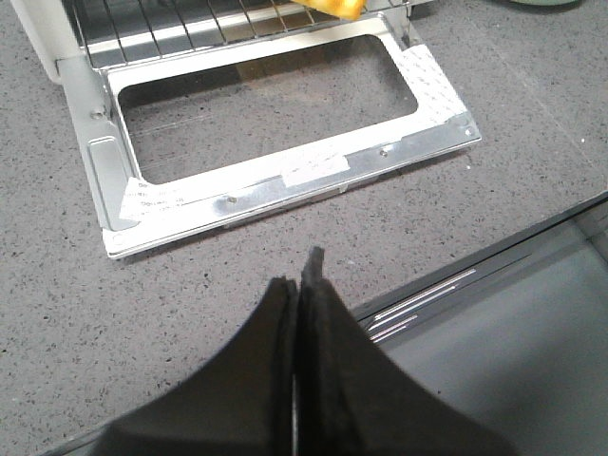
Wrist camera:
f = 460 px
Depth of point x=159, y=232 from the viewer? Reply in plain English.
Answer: Around 29.9 cm.
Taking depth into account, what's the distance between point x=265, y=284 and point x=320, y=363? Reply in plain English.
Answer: My estimate is 24.7 cm.
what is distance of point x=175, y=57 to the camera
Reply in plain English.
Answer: Estimated at 36.0 cm.
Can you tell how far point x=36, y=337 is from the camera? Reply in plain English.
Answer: The camera is 29.3 cm from point x=36, y=337.
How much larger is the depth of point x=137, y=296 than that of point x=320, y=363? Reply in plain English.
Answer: That's about 22.9 cm.
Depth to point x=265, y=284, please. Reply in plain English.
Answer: Close to 32.6 cm.
